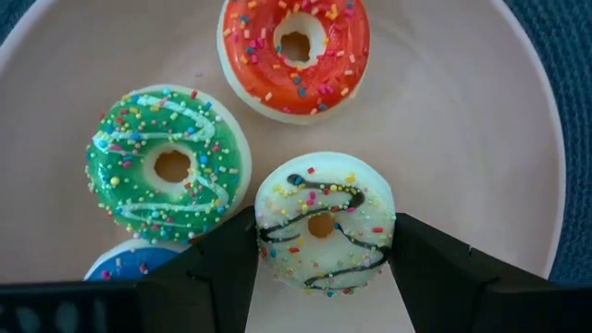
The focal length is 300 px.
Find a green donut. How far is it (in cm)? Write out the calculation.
Pixel: (166, 166)
Edges: (114, 217), (224, 107)
Span in the image = sqrt((224 - 114)**2 + (217 - 107)**2) = 156 px
Actual span ~ 4.6 cm
Depth = focal length * actual span / span in the image = 300 * 4.6 / 156 = 8.8 cm
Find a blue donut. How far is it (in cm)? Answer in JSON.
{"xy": [121, 266], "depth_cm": 9.5}
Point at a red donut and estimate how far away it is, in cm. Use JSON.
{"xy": [295, 51], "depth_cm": 9.9}
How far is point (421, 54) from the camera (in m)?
0.11
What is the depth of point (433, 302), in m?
0.07
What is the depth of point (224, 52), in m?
0.09
